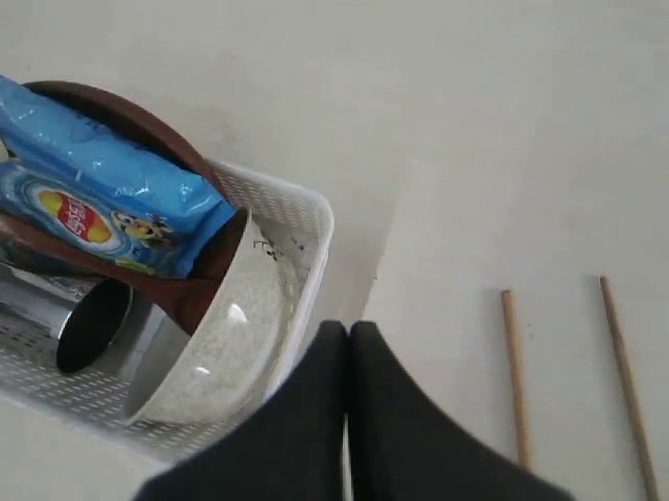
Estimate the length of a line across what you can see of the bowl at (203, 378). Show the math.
Physical span ~ 9.8 cm
Edge pixels: (164, 421), (288, 261)
Apparent span = sqrt((288 - 164)**2 + (421 - 261)**2) = 202 px
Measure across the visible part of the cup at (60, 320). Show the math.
Physical span ~ 5.0 cm
Edge pixels: (55, 365), (66, 277)
Apparent span = sqrt((66 - 55)**2 + (365 - 277)**2) = 89 px
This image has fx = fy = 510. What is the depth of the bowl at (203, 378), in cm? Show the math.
Depth = focal length * physical span / apparent span = 510 * 9.8 / 202 = 24.7 cm
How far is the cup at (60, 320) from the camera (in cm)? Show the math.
Depth = focal length * physical span / apparent span = 510 * 5.0 / 89 = 28.7 cm
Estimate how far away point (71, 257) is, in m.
0.293
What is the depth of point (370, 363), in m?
0.094
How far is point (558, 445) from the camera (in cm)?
31.1
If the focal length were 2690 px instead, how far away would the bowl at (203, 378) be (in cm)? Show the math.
Depth = focal length * physical span / apparent span = 2690 * 9.8 / 202 = 130.5 cm
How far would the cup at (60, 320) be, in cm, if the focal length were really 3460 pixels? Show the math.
Depth = focal length * physical span / apparent span = 3460 * 5.0 / 89 = 194.4 cm
